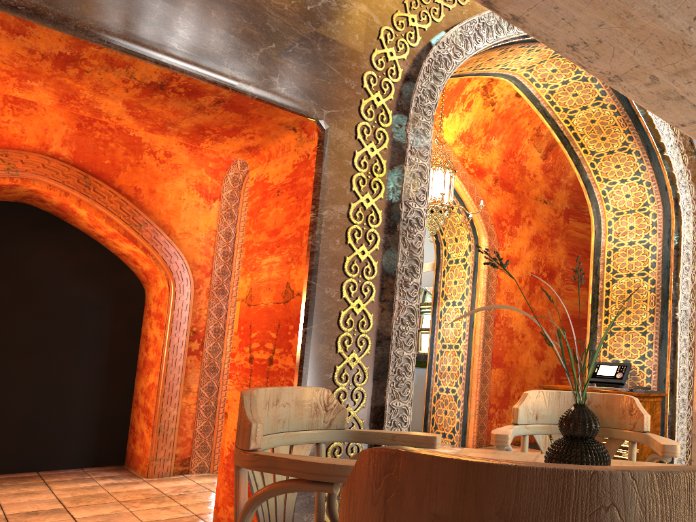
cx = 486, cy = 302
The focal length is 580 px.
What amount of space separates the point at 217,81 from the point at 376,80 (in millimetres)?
1046

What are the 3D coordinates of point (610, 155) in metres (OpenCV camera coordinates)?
(1.40, -1.71, 6.78)

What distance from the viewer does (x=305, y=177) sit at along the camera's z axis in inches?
145

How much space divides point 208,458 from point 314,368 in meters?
3.39

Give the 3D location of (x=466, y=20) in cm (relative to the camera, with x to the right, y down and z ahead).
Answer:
(-19, -210, 431)

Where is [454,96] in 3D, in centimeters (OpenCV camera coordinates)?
(-51, -288, 810)

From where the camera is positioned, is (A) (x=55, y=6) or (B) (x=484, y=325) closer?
(A) (x=55, y=6)

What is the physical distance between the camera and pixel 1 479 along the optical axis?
534 cm

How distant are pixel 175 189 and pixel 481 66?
10.9 feet

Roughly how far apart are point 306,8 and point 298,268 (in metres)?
1.58

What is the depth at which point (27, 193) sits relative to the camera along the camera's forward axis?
533 centimetres

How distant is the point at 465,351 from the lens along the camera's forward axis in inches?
350

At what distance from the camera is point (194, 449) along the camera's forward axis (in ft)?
19.6

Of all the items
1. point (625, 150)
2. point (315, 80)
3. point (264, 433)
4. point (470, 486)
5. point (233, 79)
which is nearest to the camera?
point (470, 486)

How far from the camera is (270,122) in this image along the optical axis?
3613 mm

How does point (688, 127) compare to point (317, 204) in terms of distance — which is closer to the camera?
point (688, 127)

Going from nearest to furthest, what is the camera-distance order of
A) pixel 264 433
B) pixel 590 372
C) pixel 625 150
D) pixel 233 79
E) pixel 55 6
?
pixel 590 372 < pixel 264 433 < pixel 55 6 < pixel 233 79 < pixel 625 150

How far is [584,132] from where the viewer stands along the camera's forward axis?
6687 millimetres

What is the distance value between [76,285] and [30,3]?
13.8ft

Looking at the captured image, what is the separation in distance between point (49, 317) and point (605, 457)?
6309mm

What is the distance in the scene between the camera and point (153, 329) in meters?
6.06

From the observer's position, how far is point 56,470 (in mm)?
5825
